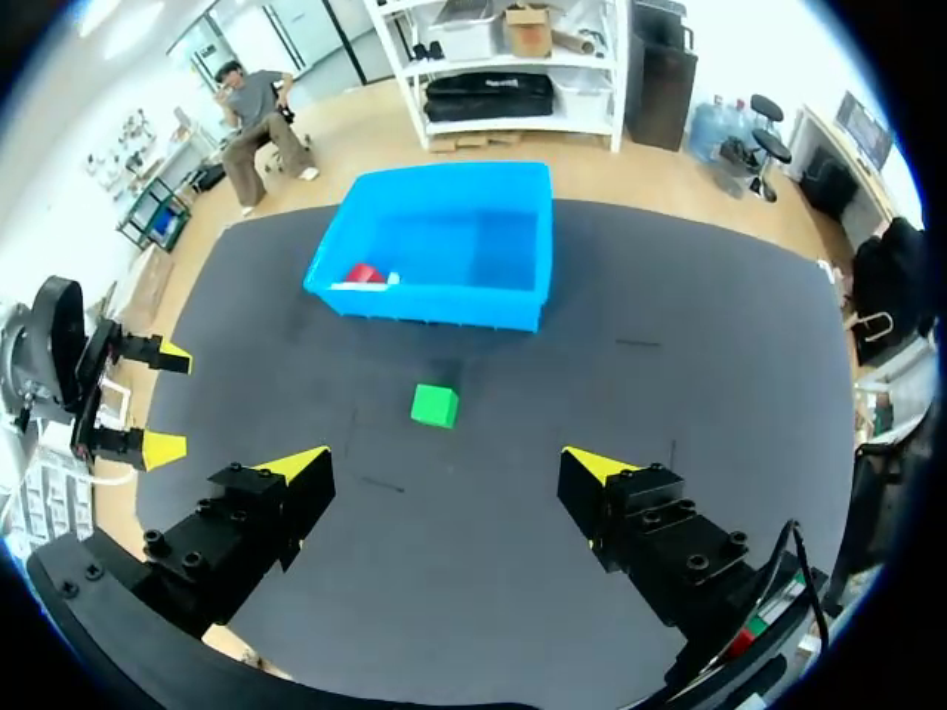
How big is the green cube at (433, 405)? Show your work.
True size ≈ 3.7 cm
Edge pixels: (412, 402), (456, 409)
Apparent size = √((456 − 412)² + (409 − 402)²) = 45 px
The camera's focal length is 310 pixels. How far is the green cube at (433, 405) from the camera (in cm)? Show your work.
Depth = focal length × true size / apparent size = 310 × 3.7 / 45 = 25.5 cm
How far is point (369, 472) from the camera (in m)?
0.270
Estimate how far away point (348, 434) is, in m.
0.289
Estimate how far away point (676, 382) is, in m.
0.237
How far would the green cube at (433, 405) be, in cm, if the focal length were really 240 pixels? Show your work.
Depth = focal length × true size / apparent size = 240 × 3.7 / 45 = 19.7 cm
